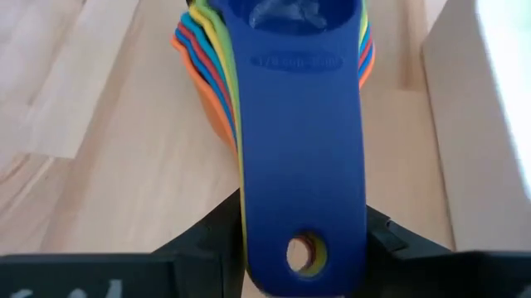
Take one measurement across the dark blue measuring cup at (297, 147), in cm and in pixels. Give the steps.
Physical span ≈ 3.3 cm
Endpoints: (242, 148), (363, 146)
Span in pixels = √((363 - 242)² + (148 - 146)²) = 121 px
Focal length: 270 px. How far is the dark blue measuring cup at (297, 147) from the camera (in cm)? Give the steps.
Depth = focal length × physical span / span in pixels = 270 × 3.3 / 121 = 7.4 cm
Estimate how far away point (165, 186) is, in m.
0.172
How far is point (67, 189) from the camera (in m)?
0.170
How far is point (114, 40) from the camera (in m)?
0.213
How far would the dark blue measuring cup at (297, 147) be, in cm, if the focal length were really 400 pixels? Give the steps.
Depth = focal length × physical span / span in pixels = 400 × 3.3 / 121 = 10.9 cm
